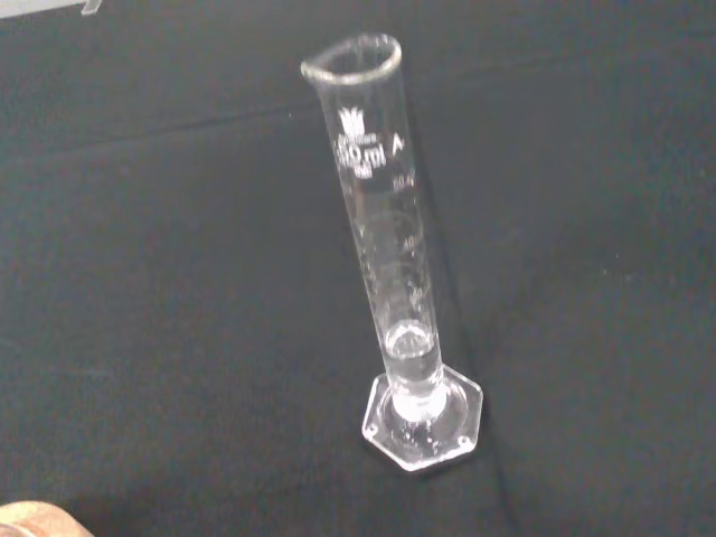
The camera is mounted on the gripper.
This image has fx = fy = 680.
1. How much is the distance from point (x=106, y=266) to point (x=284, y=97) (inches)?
It's about 8.6 inches.
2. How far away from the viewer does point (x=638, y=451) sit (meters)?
Estimated at 0.309 meters.
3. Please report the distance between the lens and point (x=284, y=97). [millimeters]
586 millimeters or so.
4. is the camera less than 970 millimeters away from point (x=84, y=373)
Yep.
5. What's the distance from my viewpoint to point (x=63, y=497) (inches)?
Around 13.5 inches.
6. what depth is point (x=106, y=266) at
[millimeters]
Maybe 464 millimeters.
